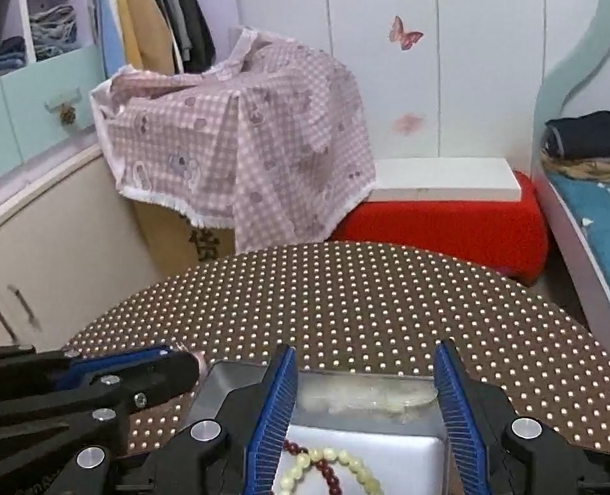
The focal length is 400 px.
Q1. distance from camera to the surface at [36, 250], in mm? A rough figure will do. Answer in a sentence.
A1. As far as I can tell, the surface at [36, 250] is 782 millimetres from the camera.

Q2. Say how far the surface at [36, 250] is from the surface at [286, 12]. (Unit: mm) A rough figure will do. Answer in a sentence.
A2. The direct distance between the surface at [36, 250] and the surface at [286, 12] works out to 1189 millimetres.

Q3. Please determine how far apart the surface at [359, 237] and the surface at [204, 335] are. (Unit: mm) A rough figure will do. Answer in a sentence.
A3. The surface at [204, 335] lies at a distance from the surface at [359, 237] of about 1022 millimetres.

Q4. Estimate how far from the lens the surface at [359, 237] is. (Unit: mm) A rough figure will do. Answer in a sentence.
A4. The camera sees the surface at [359, 237] at a depth of 1340 millimetres.

